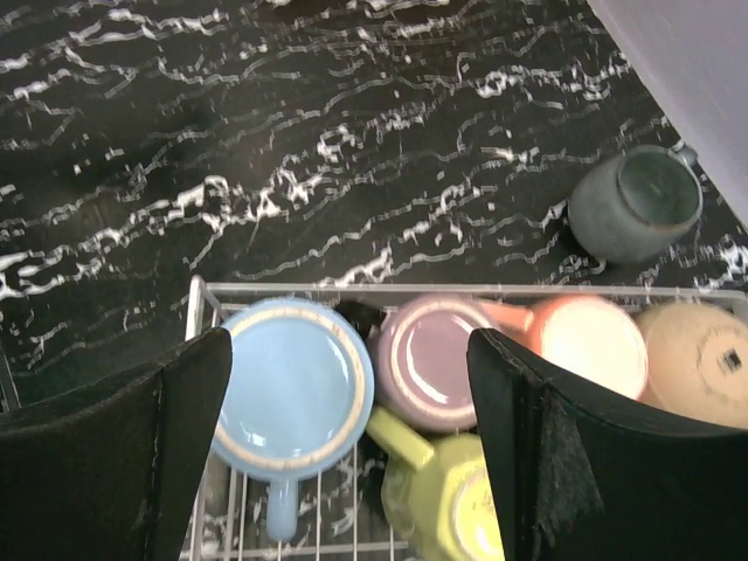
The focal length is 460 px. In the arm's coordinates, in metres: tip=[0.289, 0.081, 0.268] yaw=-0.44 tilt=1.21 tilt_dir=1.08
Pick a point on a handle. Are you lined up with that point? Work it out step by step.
Handle: pixel (390, 433)
Going straight down, the gripper lands at: (329, 381)
Offset right in the picture: about 0.039 m
Offset up in the picture: about -0.028 m
Picture right, in the arm's axes = (cos(yaw), sin(yaw)) = (cos(-0.44), sin(-0.44)) = (0.905, -0.426)
Picture up, in the arm's axes = (-sin(yaw), cos(yaw)) = (0.426, 0.905)
Move = offset right * picture right + offset up * picture up = 0.039 * (0.905, -0.426) + (-0.028) * (0.426, 0.905) = (0.023, -0.042) m
Target = tip + move = (0.289, 0.081) + (0.023, -0.042) = (0.312, 0.039) m
Distance to move = sqrt(0.023^2 + (-0.042)^2) = 0.048 m
Lined up (within 0.02 m)? 0.048 >= 0.02, so no
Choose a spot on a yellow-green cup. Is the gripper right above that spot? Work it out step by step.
Yellow-green cup: pixel (437, 499)
Going straight down, the gripper lands at: (329, 381)
Offset right in the picture: about 0.055 m
Offset up in the picture: about -0.063 m
Picture right, in the arm's axes = (cos(yaw), sin(yaw)) = (cos(-0.44), sin(-0.44)) = (0.905, -0.426)
Picture up, in the arm's axes = (-sin(yaw), cos(yaw)) = (0.426, 0.905)
Move = offset right * picture right + offset up * picture up = 0.055 * (0.905, -0.426) + (-0.063) * (0.426, 0.905) = (0.023, -0.080) m
Target = tip + move = (0.289, 0.081) + (0.023, -0.080) = (0.312, 0.001) m
Distance to move = sqrt(0.023^2 + (-0.080)^2) = 0.083 m
Lined up (within 0.02 m)? 0.083 >= 0.02, so no
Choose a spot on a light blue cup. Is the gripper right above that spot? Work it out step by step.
Light blue cup: pixel (299, 394)
Going straight down, the gripper lands at: (329, 381)
Offset right in the picture: about -0.017 m
Offset up in the picture: about -0.008 m
Picture right, in the arm's axes = (cos(yaw), sin(yaw)) = (cos(-0.44), sin(-0.44)) = (0.905, -0.426)
Picture up, in the arm's axes = (-sin(yaw), cos(yaw)) = (0.426, 0.905)
Move = offset right * picture right + offset up * picture up = -0.017 * (0.905, -0.426) + (-0.008) * (0.426, 0.905) = (-0.019, 0.000) m
Target = tip + move = (0.289, 0.081) + (-0.019, 0.000) = (0.270, 0.081) m
Distance to move = sqrt((-0.019)^2 + 0.000^2) = 0.019 m
Lined up (within 0.02 m)? 0.019 < 0.02, so yes
